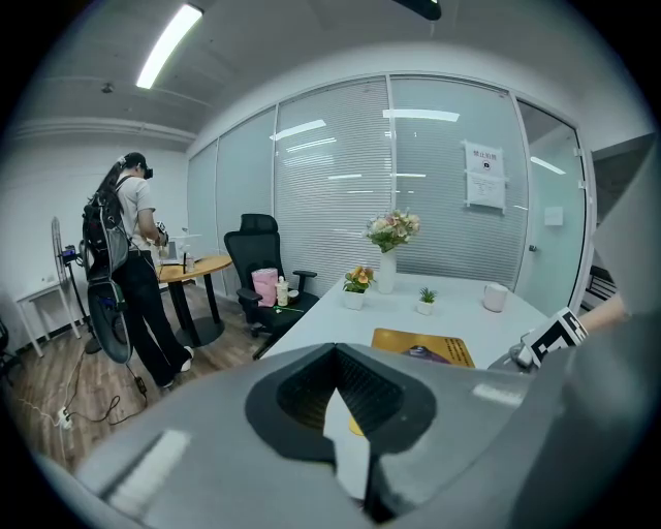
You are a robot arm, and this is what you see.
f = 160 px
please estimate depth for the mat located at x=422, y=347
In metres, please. approx. 0.326 m
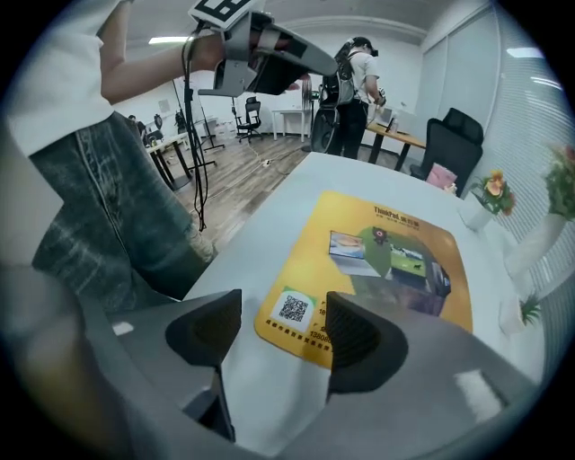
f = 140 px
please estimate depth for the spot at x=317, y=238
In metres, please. approx. 0.176 m
